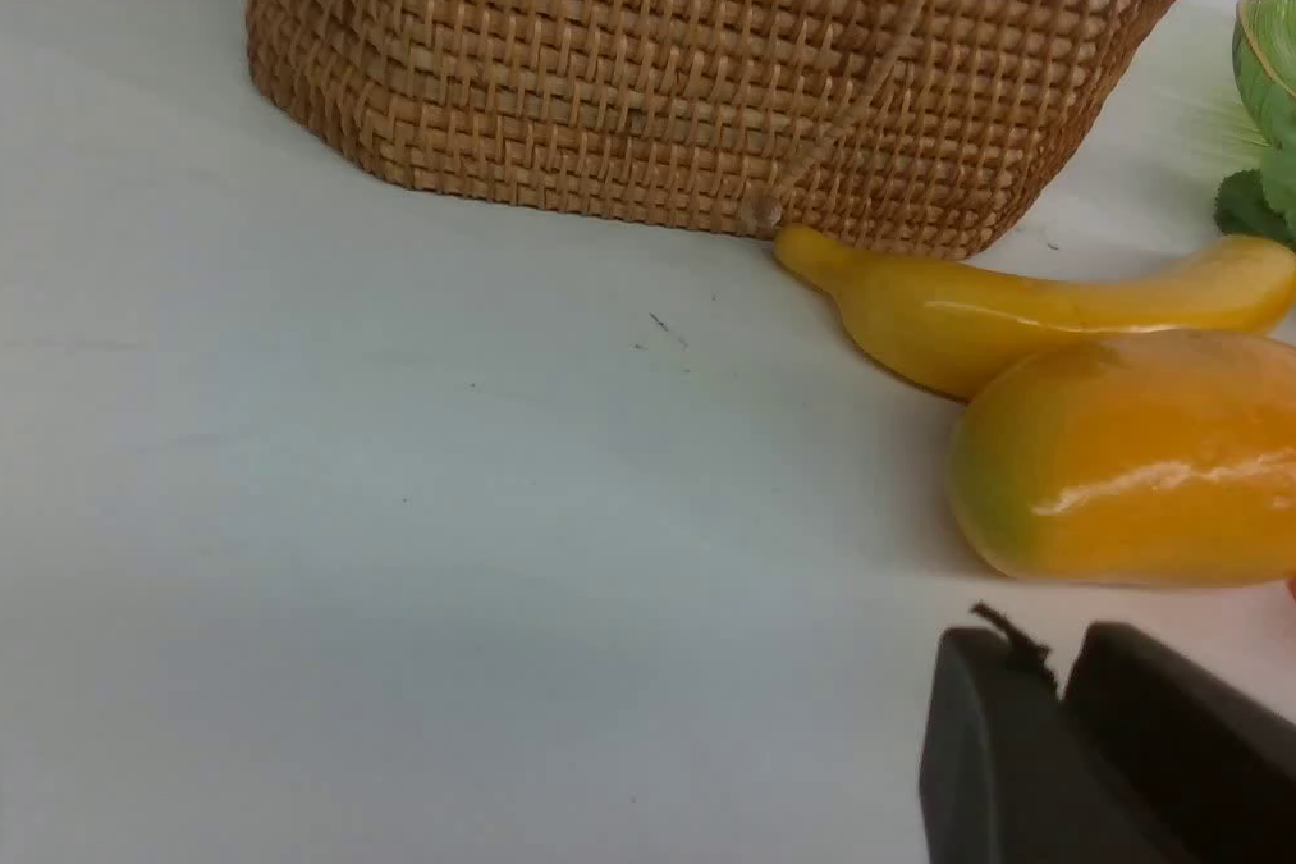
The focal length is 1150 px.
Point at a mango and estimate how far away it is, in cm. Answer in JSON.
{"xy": [1169, 449], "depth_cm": 24.6}
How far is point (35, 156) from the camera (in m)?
0.285
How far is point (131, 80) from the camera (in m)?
0.319
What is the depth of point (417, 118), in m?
0.307
